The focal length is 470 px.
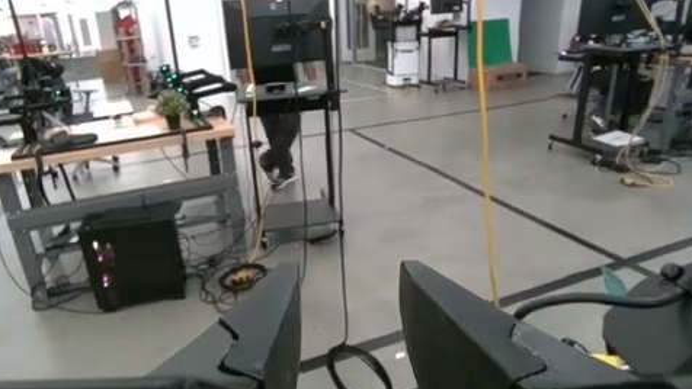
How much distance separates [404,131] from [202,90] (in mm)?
3168

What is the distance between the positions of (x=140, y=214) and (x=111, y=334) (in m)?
0.610

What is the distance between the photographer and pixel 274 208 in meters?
3.188

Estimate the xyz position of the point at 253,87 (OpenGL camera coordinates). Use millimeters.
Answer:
(-528, 604, -2619)

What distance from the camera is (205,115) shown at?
2659 mm

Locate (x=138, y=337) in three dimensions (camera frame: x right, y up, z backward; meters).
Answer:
(-1.001, -0.691, -2.177)

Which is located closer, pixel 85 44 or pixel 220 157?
pixel 220 157

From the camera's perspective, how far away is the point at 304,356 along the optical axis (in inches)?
81.21

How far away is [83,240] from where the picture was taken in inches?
87.88

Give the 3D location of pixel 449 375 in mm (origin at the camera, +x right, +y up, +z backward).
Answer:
(17, -30, -80)

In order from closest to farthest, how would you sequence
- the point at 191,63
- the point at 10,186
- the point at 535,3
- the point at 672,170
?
the point at 10,186 → the point at 191,63 → the point at 672,170 → the point at 535,3

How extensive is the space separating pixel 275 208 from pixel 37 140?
4.862 feet

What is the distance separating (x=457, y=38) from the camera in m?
6.341

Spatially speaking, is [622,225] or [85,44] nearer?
[622,225]

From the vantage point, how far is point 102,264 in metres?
2.304

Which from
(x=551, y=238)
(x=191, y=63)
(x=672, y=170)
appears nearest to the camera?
(x=551, y=238)

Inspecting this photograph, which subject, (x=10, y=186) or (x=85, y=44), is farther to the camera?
(x=85, y=44)

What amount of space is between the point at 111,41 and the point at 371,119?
3037 millimetres

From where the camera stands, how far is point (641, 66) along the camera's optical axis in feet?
14.211

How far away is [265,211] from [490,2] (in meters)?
4.794

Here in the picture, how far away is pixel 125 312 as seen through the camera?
2365mm

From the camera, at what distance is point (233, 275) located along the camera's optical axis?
2615 mm

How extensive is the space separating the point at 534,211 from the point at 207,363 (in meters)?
3.774
